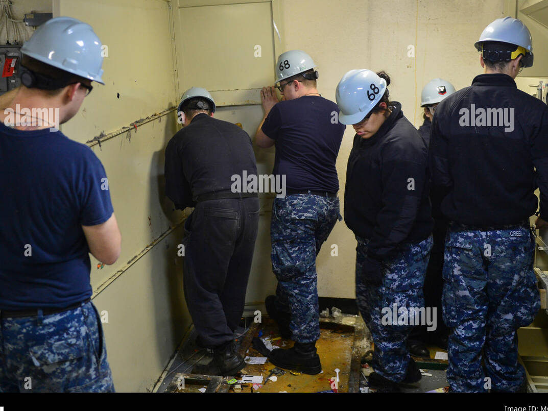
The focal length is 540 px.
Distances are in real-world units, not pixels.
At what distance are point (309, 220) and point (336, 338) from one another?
40.2 inches

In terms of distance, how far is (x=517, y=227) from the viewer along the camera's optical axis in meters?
2.58

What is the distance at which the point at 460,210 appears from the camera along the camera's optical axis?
2601 millimetres

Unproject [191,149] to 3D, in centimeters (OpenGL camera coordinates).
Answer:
(-48, 33, -315)

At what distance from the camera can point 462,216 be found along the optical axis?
2599mm

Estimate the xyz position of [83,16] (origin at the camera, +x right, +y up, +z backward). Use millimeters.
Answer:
(-797, 792, -2240)

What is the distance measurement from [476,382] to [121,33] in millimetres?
2492

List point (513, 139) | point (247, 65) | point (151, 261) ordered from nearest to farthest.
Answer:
point (513, 139) < point (151, 261) < point (247, 65)

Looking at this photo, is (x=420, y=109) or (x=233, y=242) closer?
(x=233, y=242)

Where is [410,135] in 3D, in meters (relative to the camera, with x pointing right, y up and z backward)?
(0.68, 0.35, -2.71)

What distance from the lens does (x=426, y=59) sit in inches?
151

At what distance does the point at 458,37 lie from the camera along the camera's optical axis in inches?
149

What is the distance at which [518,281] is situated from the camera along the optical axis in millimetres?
2583

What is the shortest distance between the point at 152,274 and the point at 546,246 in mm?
2144

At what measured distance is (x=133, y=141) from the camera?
284 centimetres

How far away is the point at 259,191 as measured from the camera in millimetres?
3915

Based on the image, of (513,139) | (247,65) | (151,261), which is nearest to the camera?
(513,139)

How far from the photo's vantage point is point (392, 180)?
2.64 meters

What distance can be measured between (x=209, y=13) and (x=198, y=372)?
2.41 metres

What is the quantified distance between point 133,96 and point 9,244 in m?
1.42

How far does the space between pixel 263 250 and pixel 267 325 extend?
56 cm

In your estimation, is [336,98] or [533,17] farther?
[533,17]

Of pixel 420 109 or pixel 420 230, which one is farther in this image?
pixel 420 109
